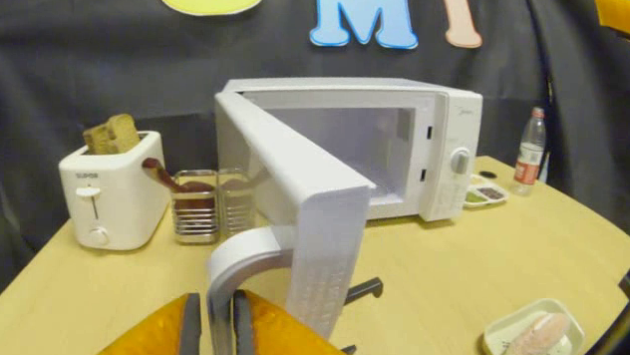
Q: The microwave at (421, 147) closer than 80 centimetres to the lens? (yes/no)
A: Yes
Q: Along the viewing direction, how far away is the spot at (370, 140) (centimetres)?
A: Approx. 66.9 centimetres
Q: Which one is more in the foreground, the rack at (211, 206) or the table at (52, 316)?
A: The table
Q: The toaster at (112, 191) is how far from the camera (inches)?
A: Approx. 15.3 inches
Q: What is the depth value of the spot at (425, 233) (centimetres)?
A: Approx. 55.2 centimetres
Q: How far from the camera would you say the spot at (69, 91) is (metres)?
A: Approx. 0.583 metres
